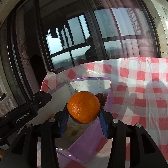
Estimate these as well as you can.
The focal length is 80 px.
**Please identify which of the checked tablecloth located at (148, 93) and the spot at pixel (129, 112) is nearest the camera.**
The spot at pixel (129, 112).

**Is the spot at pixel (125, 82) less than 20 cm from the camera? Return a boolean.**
False

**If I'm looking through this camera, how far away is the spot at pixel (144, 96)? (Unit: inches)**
11.7 in.

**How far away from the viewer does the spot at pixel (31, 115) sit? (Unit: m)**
0.083 m.

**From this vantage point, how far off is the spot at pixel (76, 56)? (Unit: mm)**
673 mm.

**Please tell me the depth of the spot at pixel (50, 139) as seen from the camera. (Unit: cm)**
4.8 cm.

